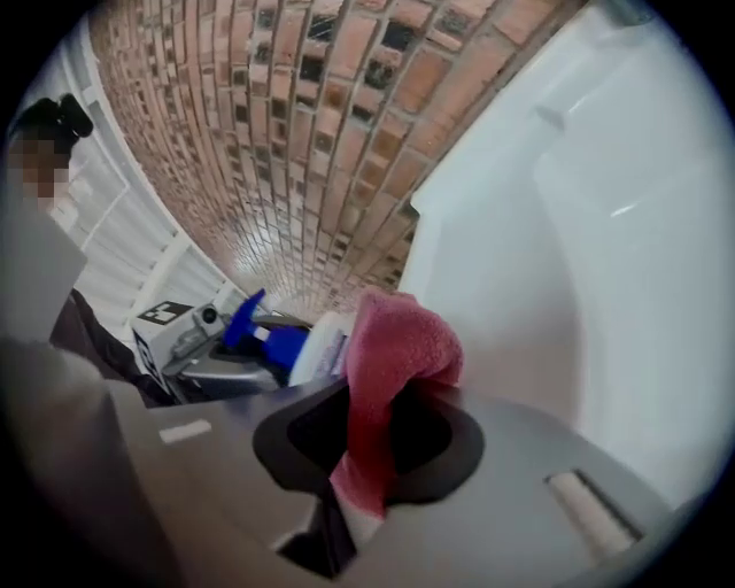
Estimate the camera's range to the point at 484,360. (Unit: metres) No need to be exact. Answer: 0.12 m
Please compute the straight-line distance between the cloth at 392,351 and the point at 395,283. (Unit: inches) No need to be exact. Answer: 26 in
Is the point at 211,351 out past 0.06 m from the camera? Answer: yes
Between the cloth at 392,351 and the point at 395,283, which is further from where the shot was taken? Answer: the point at 395,283
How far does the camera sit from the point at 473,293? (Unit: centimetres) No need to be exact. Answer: 16 cm
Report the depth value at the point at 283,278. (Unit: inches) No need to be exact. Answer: 50 in
